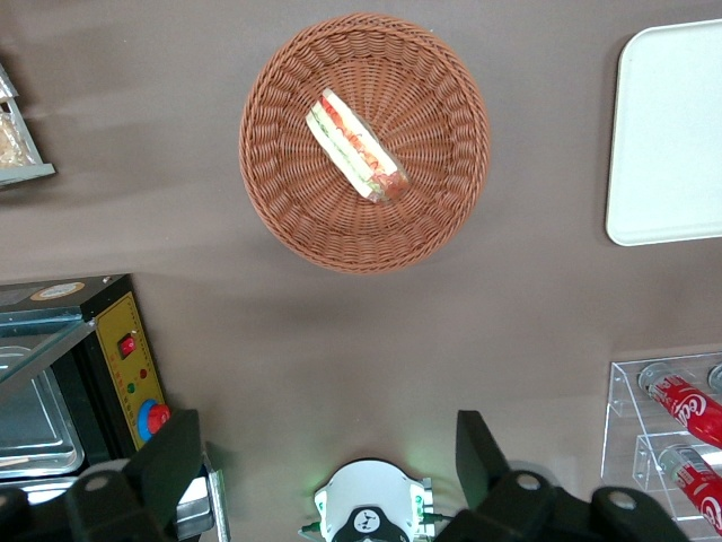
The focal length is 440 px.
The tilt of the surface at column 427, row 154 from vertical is 86°.
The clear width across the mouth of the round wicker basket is 0.27 m.
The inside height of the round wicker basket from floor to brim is 0.05 m.
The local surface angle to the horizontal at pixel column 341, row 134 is 45°.
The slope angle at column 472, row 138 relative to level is 60°.
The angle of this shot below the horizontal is 71°.
